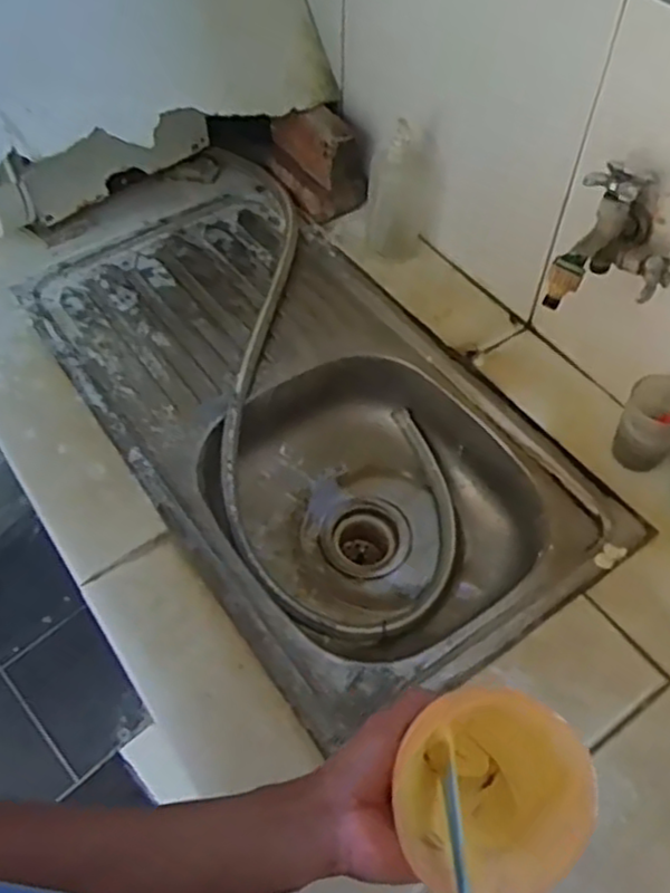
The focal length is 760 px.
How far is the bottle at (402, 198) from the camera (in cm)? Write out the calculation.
Endpoints: (407, 120), (394, 261)
True span ≈ 18.2 cm
Span in the image = √((407 - 394)² + (261 - 120)²) = 142 px
Depth = focal length · true span / span in the image = 760 · 18.2 / 142 = 97.4 cm
